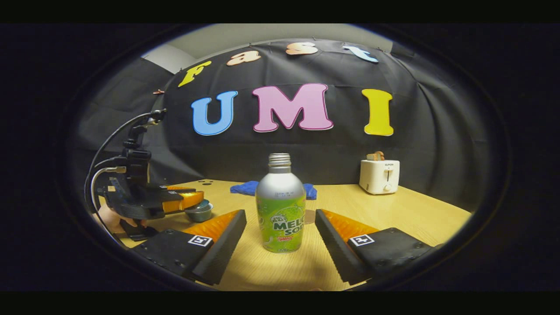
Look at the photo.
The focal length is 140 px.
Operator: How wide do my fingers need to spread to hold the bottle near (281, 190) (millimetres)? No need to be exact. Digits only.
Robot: 63
